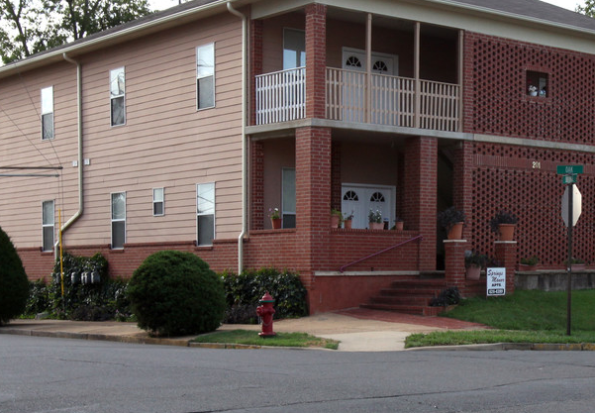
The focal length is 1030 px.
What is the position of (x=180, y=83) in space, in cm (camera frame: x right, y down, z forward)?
(-301, -317, 2649)

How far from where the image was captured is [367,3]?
76.8ft

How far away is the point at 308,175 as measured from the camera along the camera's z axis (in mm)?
22649

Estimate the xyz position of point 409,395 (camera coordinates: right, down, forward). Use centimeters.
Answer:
(111, 187, 1020)

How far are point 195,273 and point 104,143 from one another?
1100 cm

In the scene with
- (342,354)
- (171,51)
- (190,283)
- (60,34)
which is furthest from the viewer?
(60,34)

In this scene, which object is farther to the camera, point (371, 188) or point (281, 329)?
point (371, 188)

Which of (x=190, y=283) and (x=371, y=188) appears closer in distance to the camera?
(x=190, y=283)

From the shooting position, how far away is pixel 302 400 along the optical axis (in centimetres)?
975

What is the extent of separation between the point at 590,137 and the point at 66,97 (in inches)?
604

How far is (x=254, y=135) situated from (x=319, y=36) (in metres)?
2.99

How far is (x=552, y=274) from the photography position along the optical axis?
25.6 m

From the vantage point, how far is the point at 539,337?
18225 mm

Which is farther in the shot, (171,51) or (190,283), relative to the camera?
(171,51)

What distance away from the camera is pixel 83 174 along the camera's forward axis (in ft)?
98.8

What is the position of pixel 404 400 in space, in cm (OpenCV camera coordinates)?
(102, 185, 984)

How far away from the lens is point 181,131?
1045 inches

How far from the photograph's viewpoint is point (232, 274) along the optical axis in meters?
24.1

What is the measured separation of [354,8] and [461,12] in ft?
10.7

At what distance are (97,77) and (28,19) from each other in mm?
20138

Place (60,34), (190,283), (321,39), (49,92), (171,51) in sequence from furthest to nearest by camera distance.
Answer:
(60,34)
(49,92)
(171,51)
(321,39)
(190,283)

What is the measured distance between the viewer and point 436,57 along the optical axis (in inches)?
1089

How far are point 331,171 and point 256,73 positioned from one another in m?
3.04
